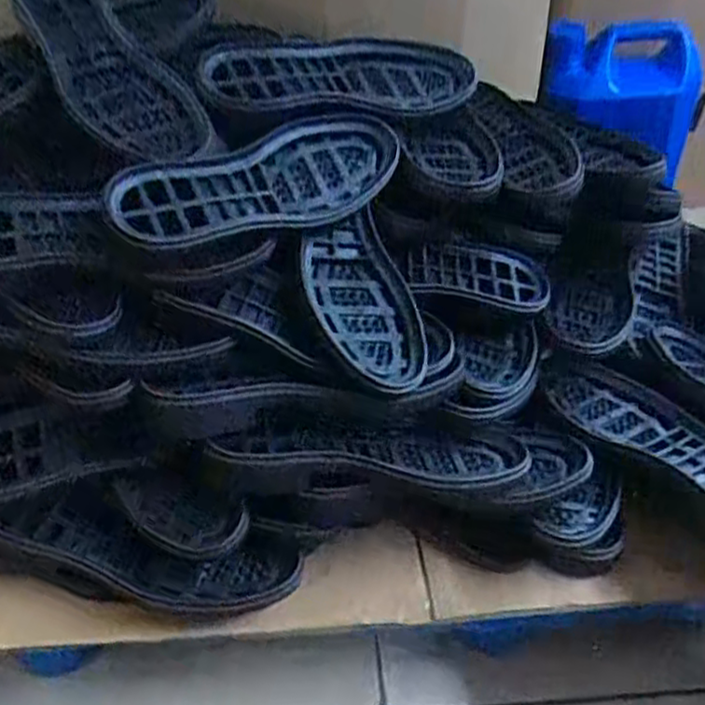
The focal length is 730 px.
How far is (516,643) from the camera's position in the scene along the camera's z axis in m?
0.710

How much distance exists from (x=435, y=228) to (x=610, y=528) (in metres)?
0.287

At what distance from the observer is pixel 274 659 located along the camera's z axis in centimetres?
69.5

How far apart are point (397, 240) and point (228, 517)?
10.53 inches

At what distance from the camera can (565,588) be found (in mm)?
604

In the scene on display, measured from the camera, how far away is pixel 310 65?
0.642 meters

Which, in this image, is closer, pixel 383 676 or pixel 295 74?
pixel 295 74

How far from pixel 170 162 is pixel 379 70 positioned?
0.772 feet

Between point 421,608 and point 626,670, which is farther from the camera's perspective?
point 626,670

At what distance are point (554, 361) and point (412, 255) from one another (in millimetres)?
173

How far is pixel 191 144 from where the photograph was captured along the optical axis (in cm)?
57.9

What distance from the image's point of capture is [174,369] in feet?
1.796

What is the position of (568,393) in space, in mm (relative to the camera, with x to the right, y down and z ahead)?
(204, 39, 686)

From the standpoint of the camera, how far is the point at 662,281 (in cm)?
76.4

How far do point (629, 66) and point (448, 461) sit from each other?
0.605 m

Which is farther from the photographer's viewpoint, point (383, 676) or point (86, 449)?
point (383, 676)

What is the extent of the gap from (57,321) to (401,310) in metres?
0.265

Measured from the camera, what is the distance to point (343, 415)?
22.01 inches

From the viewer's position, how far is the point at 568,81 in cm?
85.9

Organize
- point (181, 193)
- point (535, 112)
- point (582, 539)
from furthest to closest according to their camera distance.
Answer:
point (535, 112) > point (582, 539) > point (181, 193)

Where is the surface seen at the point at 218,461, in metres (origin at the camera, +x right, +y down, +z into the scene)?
(-0.102, 0.082, 0.552)

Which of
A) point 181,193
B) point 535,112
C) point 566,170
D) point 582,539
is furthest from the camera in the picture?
point 535,112

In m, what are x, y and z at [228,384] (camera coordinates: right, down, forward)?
(-0.094, 0.024, 0.552)
